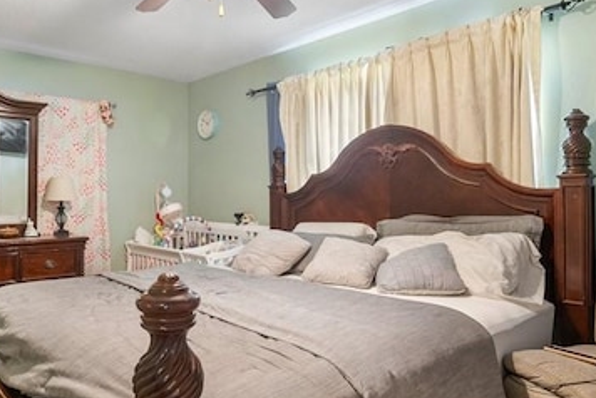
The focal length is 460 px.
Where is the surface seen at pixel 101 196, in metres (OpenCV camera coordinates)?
(-1.84, -0.02, 4.09)

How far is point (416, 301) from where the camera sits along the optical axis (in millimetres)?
1958

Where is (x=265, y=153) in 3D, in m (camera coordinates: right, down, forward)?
(-0.31, -0.41, 4.05)

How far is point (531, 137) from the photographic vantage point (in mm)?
2573

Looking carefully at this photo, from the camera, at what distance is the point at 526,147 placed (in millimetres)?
2566

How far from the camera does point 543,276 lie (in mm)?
2331

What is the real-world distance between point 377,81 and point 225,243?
1743mm

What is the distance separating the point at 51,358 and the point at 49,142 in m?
3.01

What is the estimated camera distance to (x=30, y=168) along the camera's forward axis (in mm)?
3587

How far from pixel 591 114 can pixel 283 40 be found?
7.14 feet

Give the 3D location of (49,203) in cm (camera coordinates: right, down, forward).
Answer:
(-217, 4, 376)

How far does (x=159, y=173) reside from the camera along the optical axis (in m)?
4.61

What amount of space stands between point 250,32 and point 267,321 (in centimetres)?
256

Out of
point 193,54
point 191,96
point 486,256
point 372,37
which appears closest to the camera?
point 486,256

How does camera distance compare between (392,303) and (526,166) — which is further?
(526,166)

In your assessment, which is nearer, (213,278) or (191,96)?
(213,278)

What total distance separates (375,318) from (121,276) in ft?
4.52

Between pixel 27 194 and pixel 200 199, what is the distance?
1.67 metres

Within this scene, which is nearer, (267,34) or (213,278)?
(213,278)

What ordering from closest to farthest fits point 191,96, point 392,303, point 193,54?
point 392,303
point 193,54
point 191,96

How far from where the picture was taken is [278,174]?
3.67 meters

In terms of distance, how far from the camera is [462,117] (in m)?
2.79

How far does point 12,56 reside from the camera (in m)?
3.58
